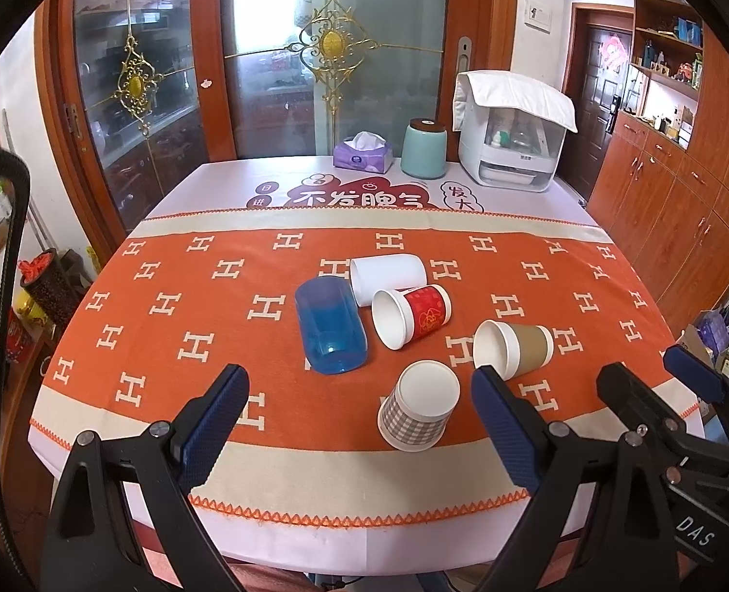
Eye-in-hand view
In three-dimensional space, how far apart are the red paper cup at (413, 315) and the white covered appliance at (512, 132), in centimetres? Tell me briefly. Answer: Roughly 59.3 cm.
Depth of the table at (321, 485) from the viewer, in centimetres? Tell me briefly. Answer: It's 25.1 cm away.
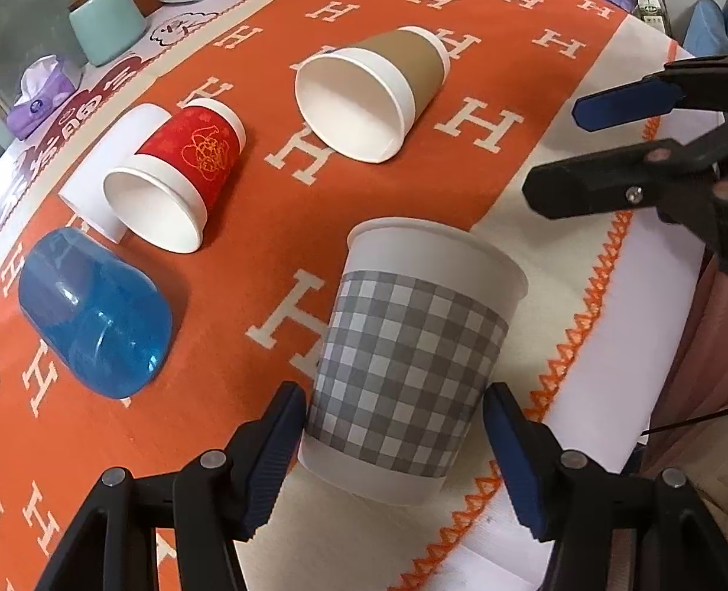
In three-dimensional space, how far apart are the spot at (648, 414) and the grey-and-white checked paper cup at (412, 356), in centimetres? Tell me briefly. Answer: Roughly 14.9 cm.
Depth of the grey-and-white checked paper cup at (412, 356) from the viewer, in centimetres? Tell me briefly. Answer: It's 10.5 cm away.
